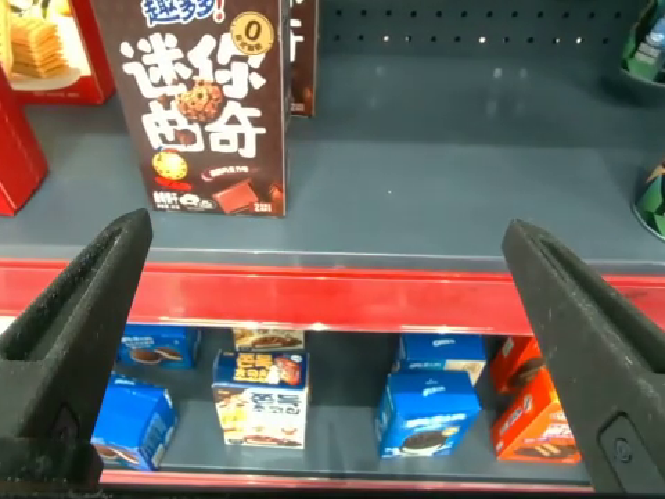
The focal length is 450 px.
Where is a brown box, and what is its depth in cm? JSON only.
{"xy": [197, 57], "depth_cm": 23.0}
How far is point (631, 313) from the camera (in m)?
0.09
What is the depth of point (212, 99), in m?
0.25
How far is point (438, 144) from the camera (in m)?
0.36
